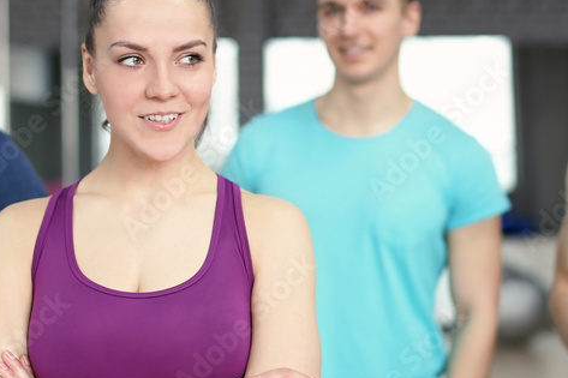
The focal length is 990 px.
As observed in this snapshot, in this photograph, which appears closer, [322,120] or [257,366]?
[257,366]

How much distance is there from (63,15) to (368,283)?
7.54m

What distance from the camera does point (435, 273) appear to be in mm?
2047

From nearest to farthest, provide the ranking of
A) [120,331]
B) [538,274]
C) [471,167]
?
[120,331], [471,167], [538,274]

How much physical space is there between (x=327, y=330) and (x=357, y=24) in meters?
0.62

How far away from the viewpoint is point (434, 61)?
904cm

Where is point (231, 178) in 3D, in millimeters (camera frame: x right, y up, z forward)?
(-114, 24, 2149)

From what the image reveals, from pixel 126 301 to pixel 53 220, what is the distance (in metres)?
0.18

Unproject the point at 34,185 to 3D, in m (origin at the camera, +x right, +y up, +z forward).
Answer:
(-0.46, 0.01, 1.83)

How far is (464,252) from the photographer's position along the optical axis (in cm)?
202

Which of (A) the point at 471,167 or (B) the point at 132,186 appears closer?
(B) the point at 132,186

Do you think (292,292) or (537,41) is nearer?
(292,292)

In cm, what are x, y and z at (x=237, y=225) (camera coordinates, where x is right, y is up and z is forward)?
(-6, -5, 135)

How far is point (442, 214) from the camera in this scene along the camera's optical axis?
6.57ft

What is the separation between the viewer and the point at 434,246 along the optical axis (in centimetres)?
201

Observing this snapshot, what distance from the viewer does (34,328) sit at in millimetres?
1298

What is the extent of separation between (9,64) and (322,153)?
25.4 feet

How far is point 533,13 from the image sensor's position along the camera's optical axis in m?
9.04

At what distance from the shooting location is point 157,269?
131 centimetres

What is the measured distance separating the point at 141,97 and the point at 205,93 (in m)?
0.09

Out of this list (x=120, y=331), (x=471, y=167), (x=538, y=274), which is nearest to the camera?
(x=120, y=331)

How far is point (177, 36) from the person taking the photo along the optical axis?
131cm

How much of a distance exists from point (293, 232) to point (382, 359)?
2.24 feet
